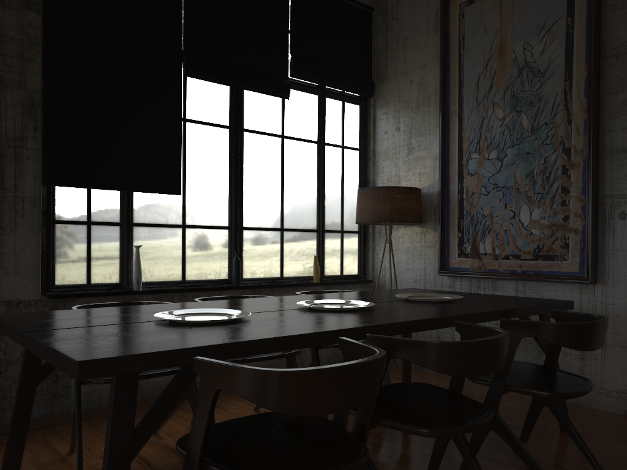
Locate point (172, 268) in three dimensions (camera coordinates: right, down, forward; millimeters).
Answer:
(-1357, 153, 5219)

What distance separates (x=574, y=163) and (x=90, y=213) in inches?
169

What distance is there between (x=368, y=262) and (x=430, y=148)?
5.27 ft

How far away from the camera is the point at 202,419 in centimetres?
198

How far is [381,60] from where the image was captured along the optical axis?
6753 millimetres

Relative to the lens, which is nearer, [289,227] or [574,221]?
[574,221]

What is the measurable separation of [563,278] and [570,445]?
1.57 m

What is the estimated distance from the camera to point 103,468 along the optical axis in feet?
6.61

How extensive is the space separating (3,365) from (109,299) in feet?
3.10

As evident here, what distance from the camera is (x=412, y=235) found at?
250 inches

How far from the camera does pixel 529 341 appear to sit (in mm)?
5249

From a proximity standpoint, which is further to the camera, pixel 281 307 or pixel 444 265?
pixel 444 265

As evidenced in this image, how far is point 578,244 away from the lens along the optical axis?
4828mm

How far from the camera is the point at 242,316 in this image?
2985mm

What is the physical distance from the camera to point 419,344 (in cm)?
242

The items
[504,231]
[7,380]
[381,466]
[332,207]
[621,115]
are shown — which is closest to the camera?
[381,466]

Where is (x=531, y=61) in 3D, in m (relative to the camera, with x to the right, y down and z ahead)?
(2.08, -1.82, 5.17)

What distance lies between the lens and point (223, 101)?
18.2 feet

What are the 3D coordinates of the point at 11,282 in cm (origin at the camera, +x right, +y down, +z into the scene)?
(-236, 23, 425)

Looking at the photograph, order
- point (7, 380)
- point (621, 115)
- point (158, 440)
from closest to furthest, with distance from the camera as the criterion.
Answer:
point (158, 440) < point (7, 380) < point (621, 115)

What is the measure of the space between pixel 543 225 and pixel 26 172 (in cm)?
451

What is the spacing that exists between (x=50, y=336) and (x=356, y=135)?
16.6 ft

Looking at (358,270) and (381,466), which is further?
(358,270)
